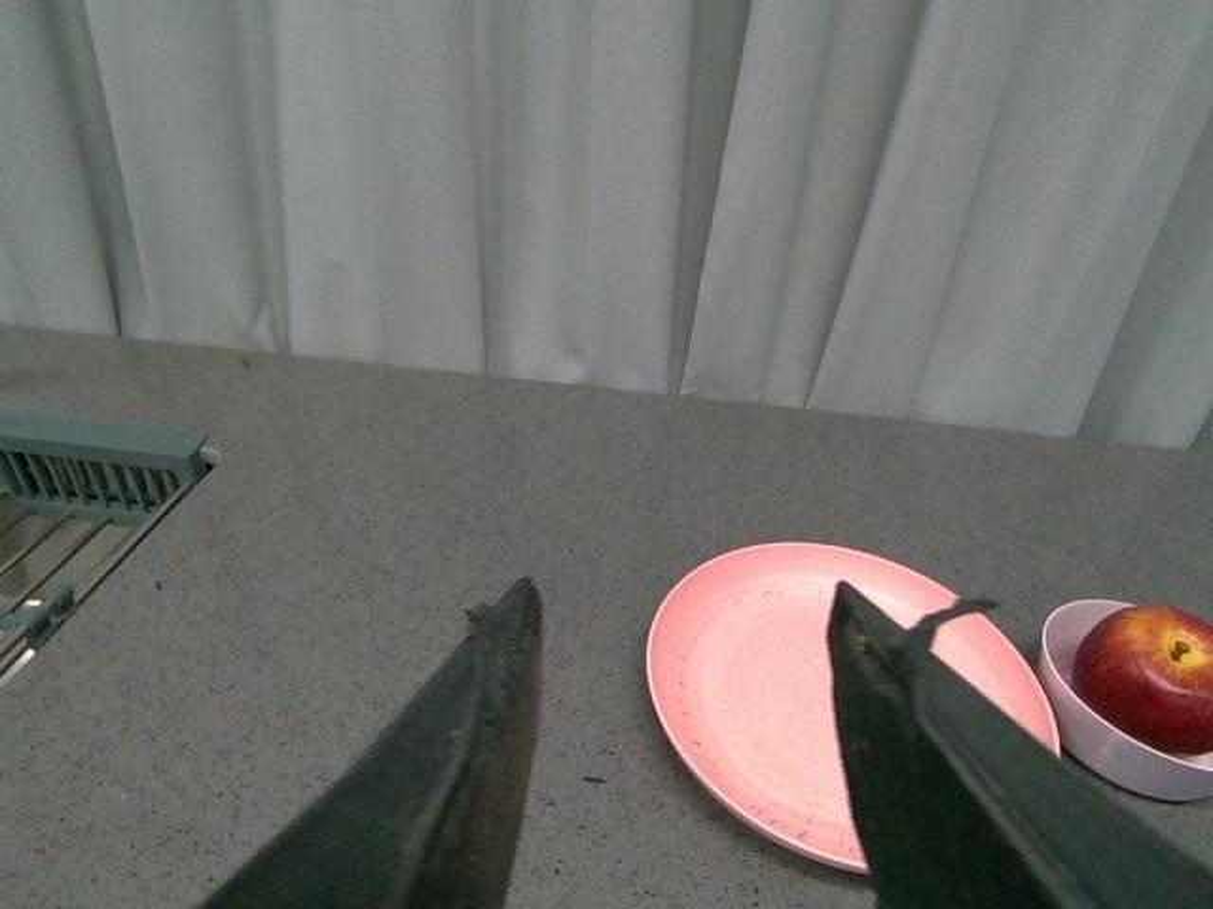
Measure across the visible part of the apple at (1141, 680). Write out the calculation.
Physical span ≈ 7.2 cm
Edges: (1141, 606), (1141, 741)
Span in the image = 741 − 606 = 135 px
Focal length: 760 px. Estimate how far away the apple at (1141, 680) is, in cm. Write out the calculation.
Depth = focal length × physical span / span in the image = 760 × 7.2 / 135 = 40.5 cm
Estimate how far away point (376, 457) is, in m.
0.64
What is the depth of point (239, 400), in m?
0.70
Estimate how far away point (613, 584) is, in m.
0.52
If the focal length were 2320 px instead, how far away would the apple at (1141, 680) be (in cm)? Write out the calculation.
Depth = focal length × physical span / span in the image = 2320 × 7.2 / 135 = 123.7 cm
